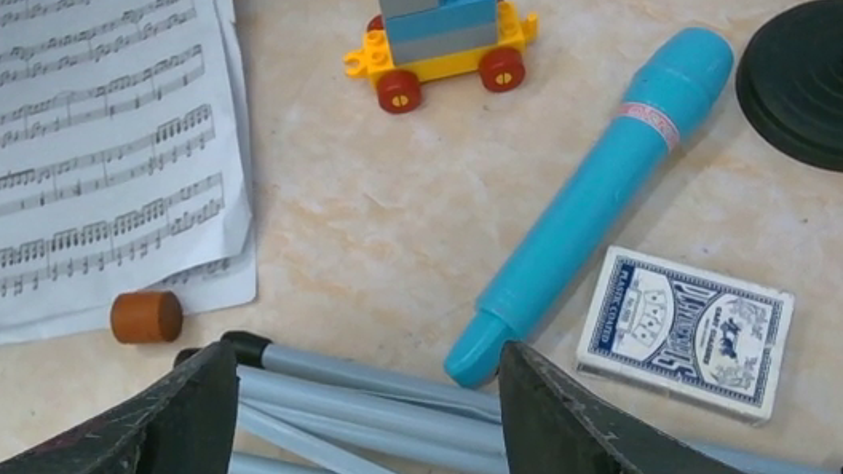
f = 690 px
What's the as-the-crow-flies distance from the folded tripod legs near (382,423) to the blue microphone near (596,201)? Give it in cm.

15.7cm

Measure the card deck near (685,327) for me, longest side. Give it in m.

0.090m

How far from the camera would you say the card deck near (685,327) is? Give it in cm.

33.3cm

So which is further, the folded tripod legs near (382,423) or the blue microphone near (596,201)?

The blue microphone

